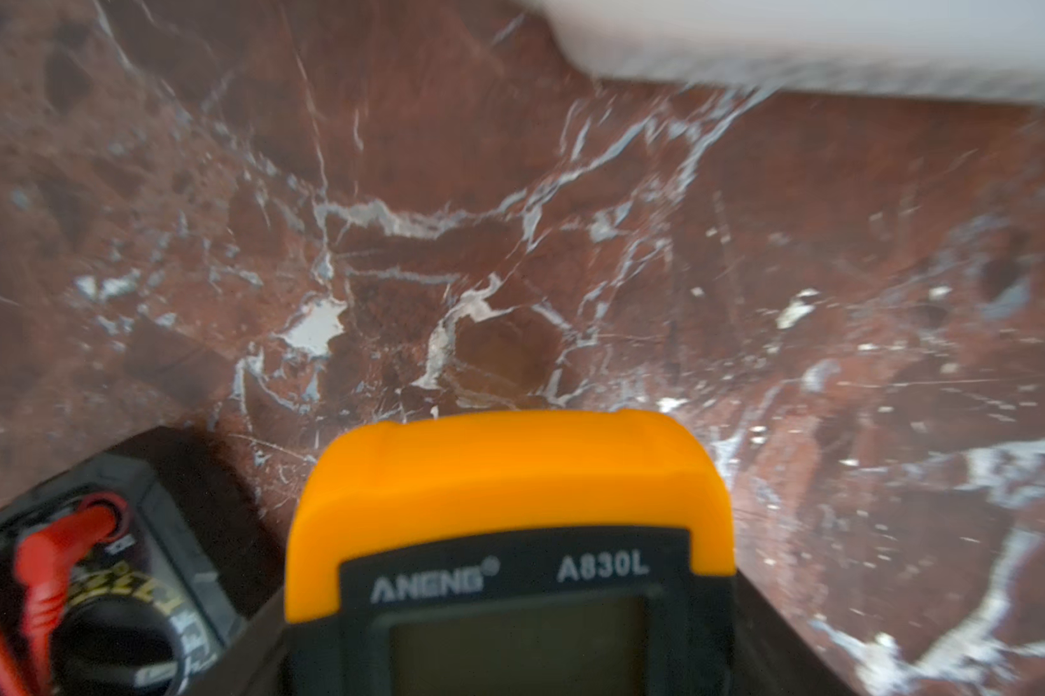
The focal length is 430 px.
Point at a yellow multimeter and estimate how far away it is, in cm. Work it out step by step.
Pixel: (510, 552)
Edges: (287, 555), (733, 555)
Apparent size = 733 - 287 = 446 px
Actual size: about 6.5 cm
Depth = focal length * actual size / apparent size = 430 * 6.5 / 446 = 6.3 cm
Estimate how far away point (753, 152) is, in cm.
13.9
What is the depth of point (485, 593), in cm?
6.2
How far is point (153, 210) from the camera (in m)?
0.132
